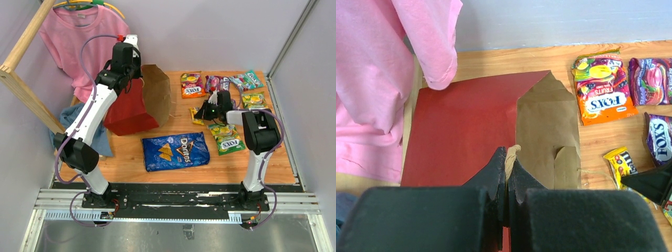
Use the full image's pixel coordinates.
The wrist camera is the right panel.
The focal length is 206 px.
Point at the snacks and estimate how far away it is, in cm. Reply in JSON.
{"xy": [603, 89], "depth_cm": 48.2}
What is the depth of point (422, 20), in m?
0.211
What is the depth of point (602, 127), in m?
0.485
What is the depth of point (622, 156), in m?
0.446
